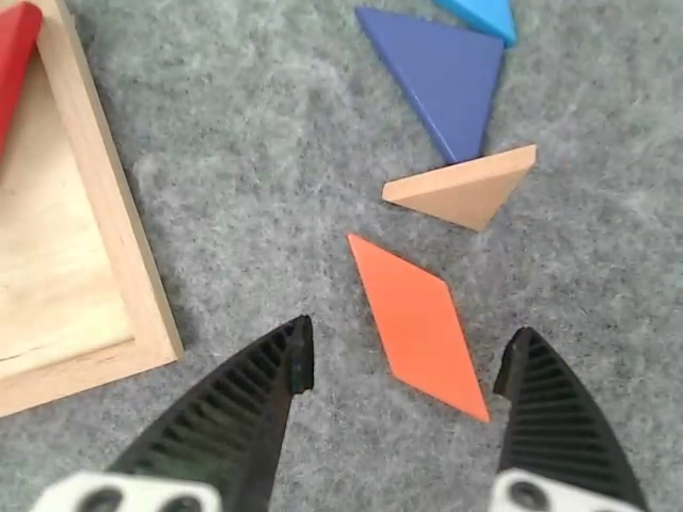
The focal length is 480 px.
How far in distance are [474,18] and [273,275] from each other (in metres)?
0.104

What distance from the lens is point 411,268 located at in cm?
15.3

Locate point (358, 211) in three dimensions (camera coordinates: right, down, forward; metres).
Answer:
(0.002, -0.015, 0.160)

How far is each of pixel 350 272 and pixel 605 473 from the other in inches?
3.79

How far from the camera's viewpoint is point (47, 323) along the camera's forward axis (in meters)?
0.155

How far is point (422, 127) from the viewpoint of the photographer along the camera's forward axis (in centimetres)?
16.0

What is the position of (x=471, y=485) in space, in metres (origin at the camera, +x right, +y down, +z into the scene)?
(0.040, 0.078, 0.164)

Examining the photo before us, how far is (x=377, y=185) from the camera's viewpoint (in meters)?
0.160

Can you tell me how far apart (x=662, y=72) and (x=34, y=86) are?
0.205 meters

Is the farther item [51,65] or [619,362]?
[619,362]

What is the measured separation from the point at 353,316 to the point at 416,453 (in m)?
0.051

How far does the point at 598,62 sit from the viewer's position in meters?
0.161

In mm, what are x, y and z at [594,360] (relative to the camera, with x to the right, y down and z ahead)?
(83, 35, 166)

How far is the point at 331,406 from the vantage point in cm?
16.2

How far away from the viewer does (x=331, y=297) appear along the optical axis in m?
0.161

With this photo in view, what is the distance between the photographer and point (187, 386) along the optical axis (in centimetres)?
16.0

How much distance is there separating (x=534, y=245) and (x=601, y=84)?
0.058 m

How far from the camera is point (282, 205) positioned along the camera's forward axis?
0.520 feet

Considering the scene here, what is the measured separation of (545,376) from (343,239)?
78 millimetres

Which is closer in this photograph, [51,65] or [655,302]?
[51,65]
